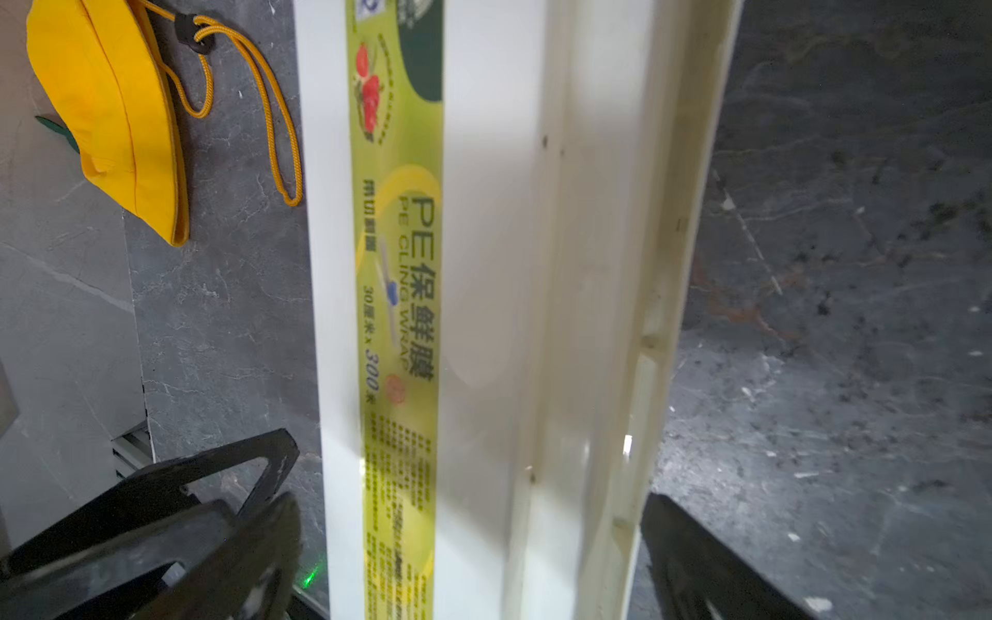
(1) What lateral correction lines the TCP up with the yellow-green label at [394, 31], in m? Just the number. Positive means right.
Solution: -0.020
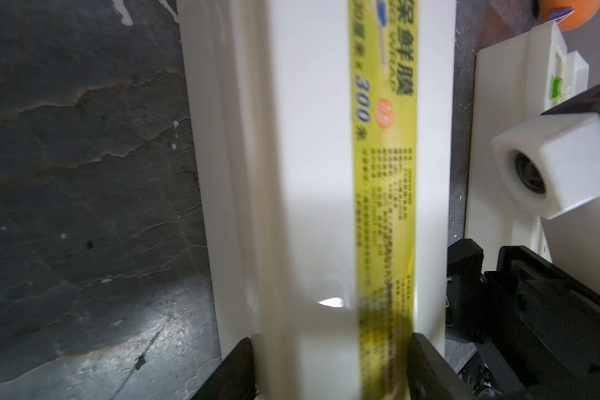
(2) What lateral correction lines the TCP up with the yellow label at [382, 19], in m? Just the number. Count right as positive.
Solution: +0.014
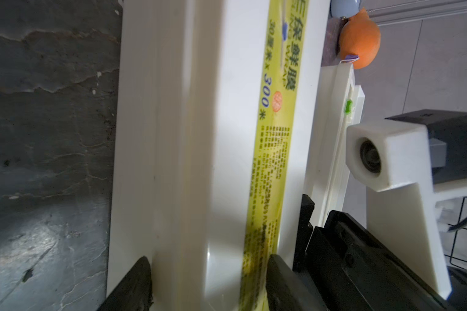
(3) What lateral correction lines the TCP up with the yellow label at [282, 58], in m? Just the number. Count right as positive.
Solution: +0.029
